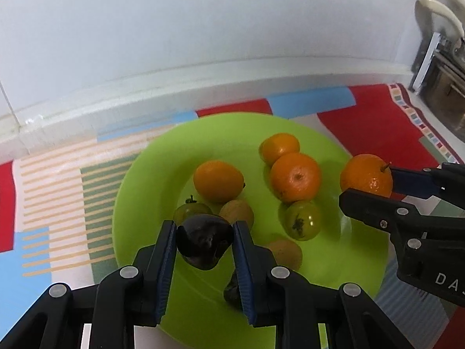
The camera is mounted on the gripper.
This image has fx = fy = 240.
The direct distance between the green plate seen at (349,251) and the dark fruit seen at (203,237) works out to 0.125 m.
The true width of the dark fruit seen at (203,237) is 0.025 m.
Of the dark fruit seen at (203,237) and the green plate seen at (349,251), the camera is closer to the dark fruit.
